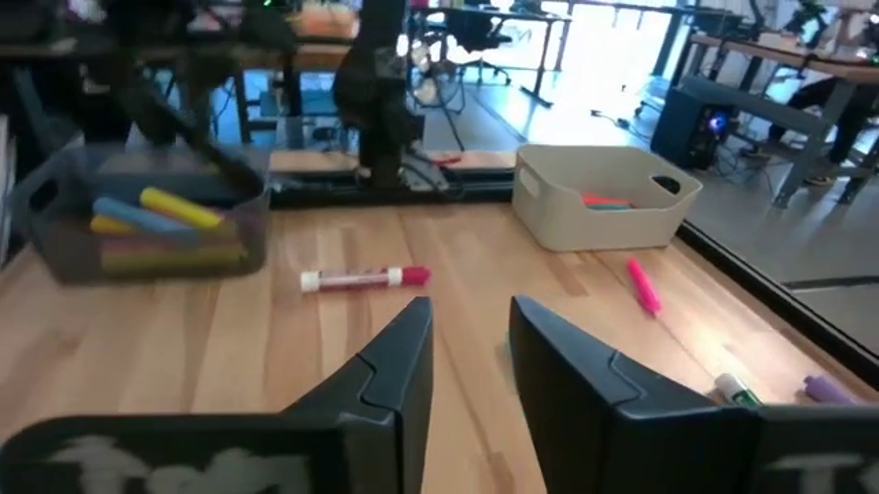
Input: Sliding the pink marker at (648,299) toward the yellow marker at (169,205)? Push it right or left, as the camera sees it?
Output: left
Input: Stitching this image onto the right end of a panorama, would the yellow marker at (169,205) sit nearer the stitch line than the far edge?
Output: yes
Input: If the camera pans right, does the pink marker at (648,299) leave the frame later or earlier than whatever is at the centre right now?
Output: later
